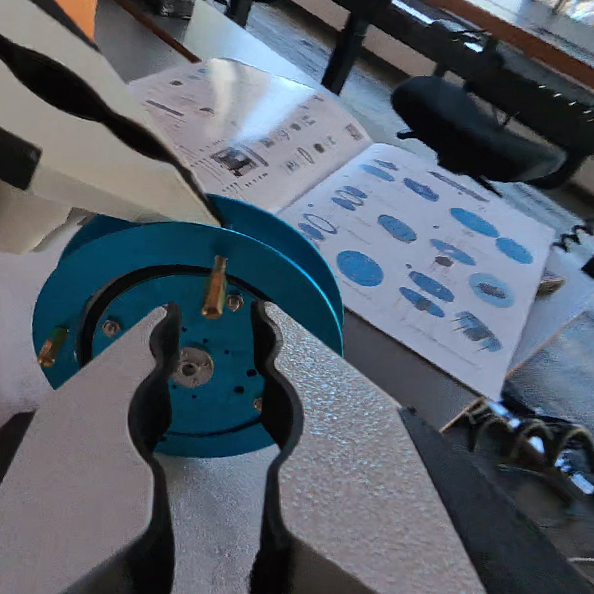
Depth reading at the brass standoff at (217, 289), in centimetres? Digits only.
15.8
What's the camera's distance to the point at (64, 307), in centimetres? Digits only.
17.7
How much further away from here is the point at (407, 251) than the point at (524, 520), in centimetres? Digits only.
38.3
